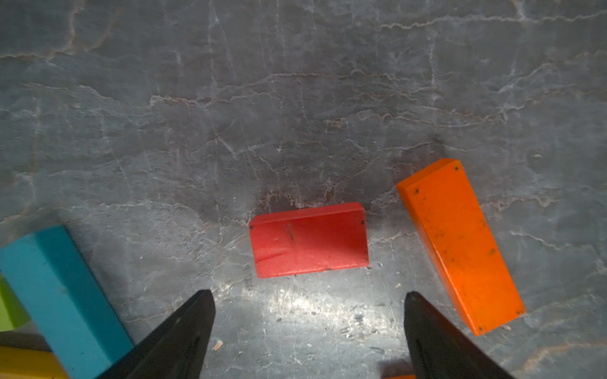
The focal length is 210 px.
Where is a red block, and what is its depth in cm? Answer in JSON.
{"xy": [308, 239], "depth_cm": 11.1}
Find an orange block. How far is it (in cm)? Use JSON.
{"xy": [459, 246], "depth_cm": 10.9}
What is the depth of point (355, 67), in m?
0.111
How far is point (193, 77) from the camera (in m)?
0.114
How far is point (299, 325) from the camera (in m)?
0.133
